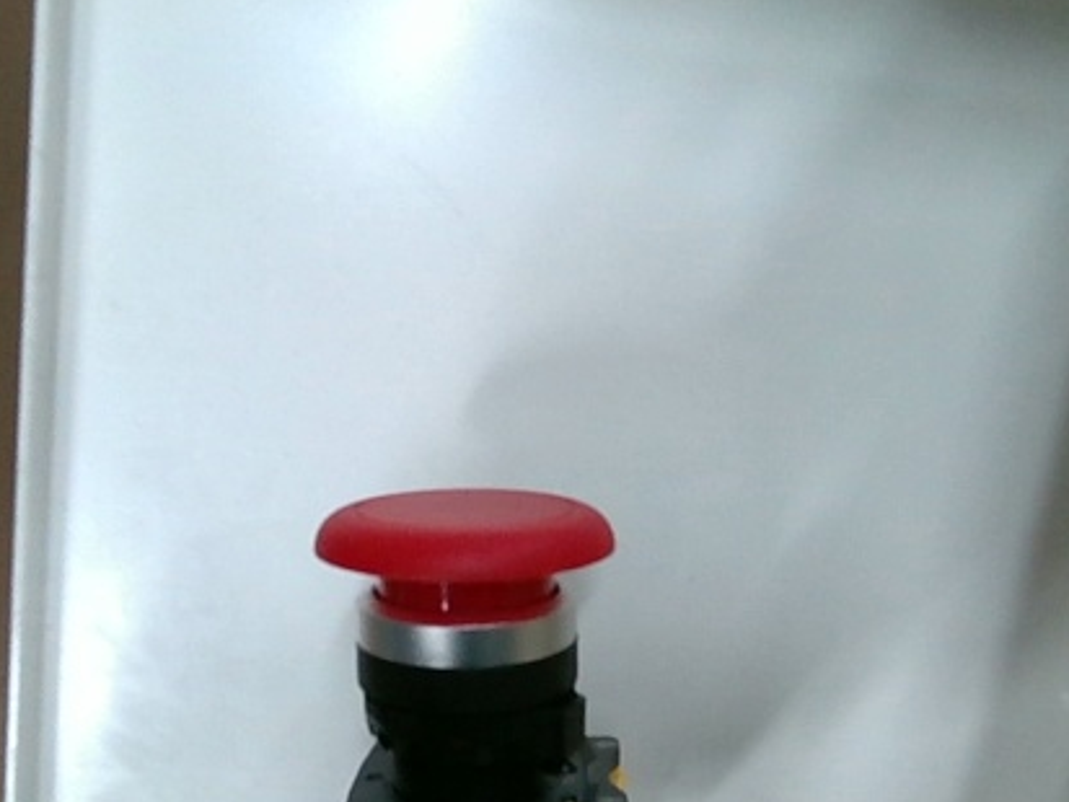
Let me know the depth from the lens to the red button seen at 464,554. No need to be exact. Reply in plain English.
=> Along the camera's viewing axis, the red button seen at 464,554 is 13 centimetres out.
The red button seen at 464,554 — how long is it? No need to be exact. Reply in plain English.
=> The span of the red button seen at 464,554 along its longest direction is 4 centimetres.
